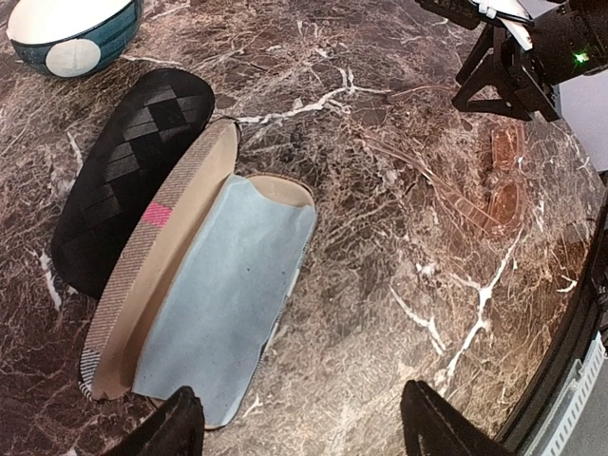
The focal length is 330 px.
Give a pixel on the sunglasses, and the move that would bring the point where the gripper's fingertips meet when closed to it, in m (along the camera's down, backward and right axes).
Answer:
[503,146], offset (-0.149, -0.223, 0.237)

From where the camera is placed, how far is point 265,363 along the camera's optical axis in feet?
0.625

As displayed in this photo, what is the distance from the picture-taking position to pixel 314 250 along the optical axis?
220mm

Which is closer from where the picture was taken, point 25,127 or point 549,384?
point 25,127

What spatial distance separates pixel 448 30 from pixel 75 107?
0.458m

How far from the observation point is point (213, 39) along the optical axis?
0.831 feet

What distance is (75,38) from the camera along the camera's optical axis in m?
0.154

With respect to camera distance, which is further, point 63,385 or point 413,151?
point 413,151

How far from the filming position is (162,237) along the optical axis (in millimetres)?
131

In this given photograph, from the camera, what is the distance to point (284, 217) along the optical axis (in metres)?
0.205

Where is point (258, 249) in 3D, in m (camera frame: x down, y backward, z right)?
(0.012, -0.198, -0.023)

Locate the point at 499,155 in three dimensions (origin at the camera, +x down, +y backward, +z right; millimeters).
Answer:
(-82, -307, 225)

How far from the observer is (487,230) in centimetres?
26.9

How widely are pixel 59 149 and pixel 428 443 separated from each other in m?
0.268

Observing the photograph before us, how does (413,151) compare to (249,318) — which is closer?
(249,318)

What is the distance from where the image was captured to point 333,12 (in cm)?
30.7

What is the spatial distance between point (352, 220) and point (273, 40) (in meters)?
0.185

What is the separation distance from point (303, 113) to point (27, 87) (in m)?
0.246
